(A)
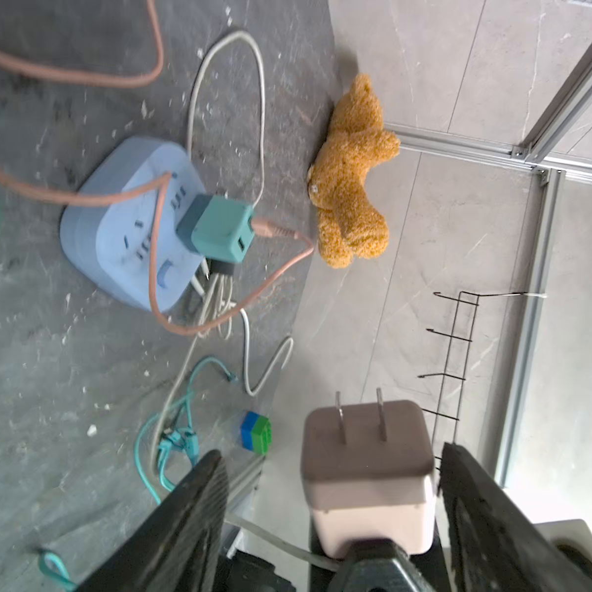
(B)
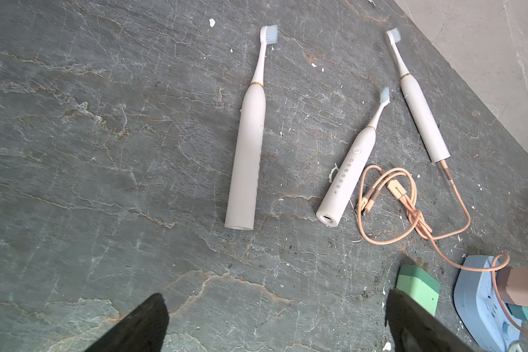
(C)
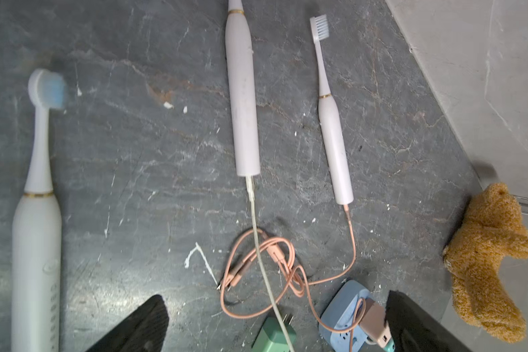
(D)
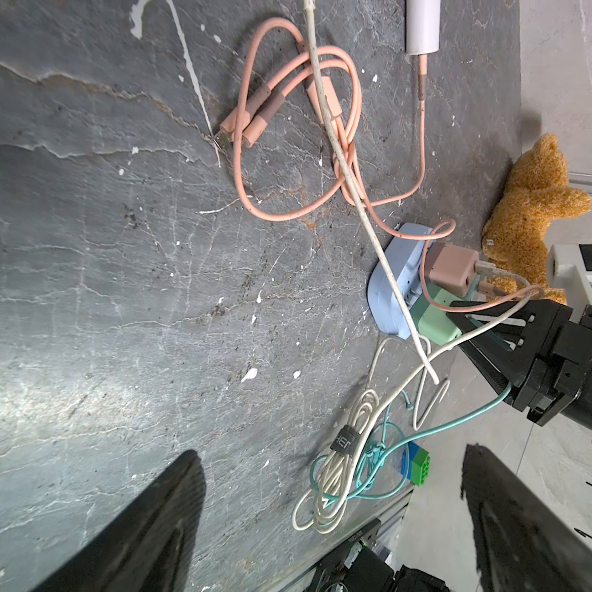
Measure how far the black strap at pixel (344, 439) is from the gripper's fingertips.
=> 25.8 cm
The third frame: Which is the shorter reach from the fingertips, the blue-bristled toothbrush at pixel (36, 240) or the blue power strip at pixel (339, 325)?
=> the blue-bristled toothbrush
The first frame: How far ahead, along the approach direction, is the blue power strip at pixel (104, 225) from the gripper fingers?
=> 11.9 cm
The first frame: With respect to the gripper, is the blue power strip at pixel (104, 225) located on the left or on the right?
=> left
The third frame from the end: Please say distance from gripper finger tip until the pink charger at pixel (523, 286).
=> 36.0 cm
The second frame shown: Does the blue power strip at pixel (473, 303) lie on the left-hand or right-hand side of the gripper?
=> right
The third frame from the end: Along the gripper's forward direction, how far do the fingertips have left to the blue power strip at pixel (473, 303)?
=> 12.7 cm
